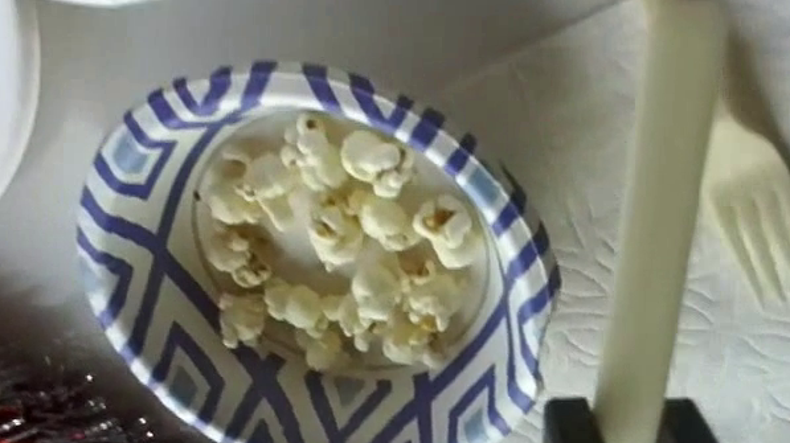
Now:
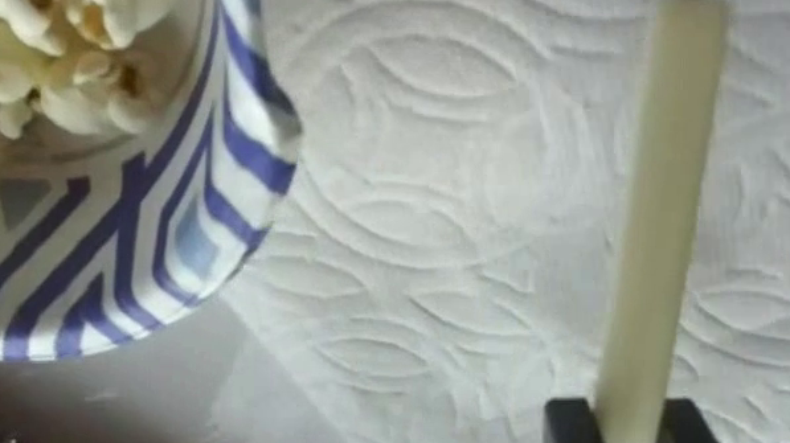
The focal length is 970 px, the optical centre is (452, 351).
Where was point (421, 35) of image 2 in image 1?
[587, 324]
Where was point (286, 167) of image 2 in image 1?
[533, 403]
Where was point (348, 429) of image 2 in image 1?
out of view
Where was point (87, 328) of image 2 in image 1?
out of view
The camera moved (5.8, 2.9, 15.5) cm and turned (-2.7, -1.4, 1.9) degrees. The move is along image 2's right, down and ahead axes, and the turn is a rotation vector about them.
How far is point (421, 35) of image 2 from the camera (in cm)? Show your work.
Match in image 1: (587, 324)
Lens distortion: small
Without the rotation = (587, 324) rotated by (2.7, 1.4, -1.9) degrees = (610, 273)
Disparity in y = 273 − 35 = 238 px
Pixels from centre = 273 − 351 = -78 px
Depth = (focal length × move down − pixels from centre × move ahead) / disparity = (970 × 2.9 − (-78) × 15.5) / 238 = (2813 − (-1209)) / 238 = 4022 / 238 = 16.9 cm
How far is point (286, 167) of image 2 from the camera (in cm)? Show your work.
Match in image 1: (533, 403)
Lens distortion: small
Without the rotation = (533, 403) rotated by (2.7, 1.4, -1.9) degrees = (558, 354)
Disparity in x = 558 − 286 = 272 px
Pixels from centre = 558 − 452 = 106 px
Depth = (focal length × move right − pixels from centre × move ahead) / disparity = (970 × 5.8 − 106 × 15.5) / 272 = (5626 − 1643) / 272 = 3983 / 272 = 14.6 cm
